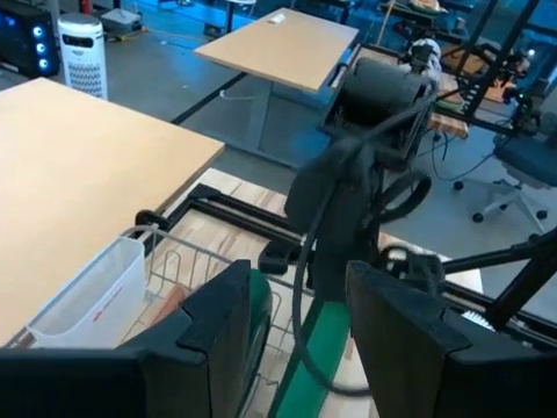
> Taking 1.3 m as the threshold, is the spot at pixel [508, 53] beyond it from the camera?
Yes
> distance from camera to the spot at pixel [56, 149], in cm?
About 100.8 cm
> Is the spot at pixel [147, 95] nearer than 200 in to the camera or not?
Yes
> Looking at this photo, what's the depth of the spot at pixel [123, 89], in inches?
About 118.5 in
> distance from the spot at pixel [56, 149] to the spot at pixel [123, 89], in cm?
About 225.5 cm
